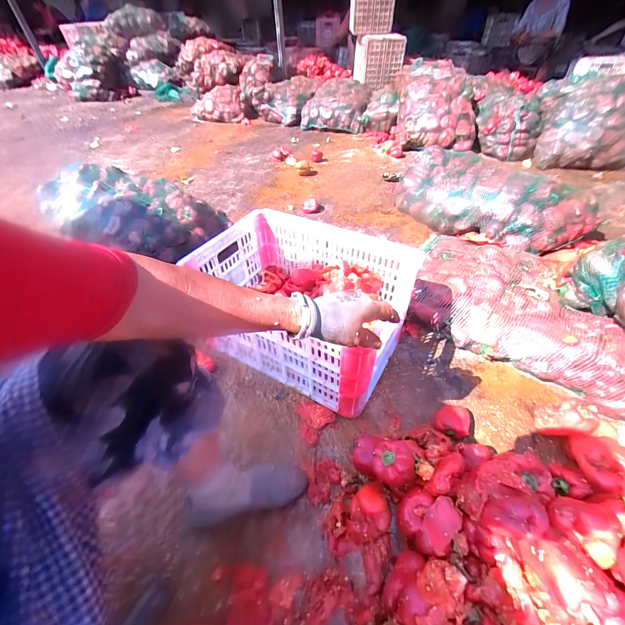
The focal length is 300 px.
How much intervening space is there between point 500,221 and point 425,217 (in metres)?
0.30

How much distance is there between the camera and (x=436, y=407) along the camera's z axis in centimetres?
78.0

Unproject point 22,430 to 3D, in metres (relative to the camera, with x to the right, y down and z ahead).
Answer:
(-0.294, 0.120, 0.308)

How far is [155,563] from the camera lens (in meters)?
0.57

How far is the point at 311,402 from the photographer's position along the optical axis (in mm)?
794

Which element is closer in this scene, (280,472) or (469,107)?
(280,472)

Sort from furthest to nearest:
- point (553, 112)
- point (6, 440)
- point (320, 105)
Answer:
point (320, 105) → point (553, 112) → point (6, 440)

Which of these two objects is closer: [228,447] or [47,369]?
[47,369]

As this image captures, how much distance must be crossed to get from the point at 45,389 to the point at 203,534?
0.47 metres

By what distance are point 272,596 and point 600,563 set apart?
20.94 inches

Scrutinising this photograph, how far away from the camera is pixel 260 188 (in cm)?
178.5

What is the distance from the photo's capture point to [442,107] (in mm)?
1865

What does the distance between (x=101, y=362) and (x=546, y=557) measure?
2.141ft

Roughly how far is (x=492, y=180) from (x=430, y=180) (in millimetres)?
254

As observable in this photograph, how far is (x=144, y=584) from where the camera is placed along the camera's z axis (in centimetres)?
55.0

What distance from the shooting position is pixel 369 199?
162.6 centimetres

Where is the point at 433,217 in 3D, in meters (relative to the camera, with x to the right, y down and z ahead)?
(0.520, -0.408, 1.308)

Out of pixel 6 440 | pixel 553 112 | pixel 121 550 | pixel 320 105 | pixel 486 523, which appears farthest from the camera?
pixel 320 105

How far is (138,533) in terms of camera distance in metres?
0.60

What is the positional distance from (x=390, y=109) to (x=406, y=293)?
2053 millimetres

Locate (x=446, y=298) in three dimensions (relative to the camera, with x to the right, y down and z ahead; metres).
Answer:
(0.398, -0.043, 0.901)

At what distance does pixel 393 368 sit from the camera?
2.865 feet

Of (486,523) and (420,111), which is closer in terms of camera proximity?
(486,523)
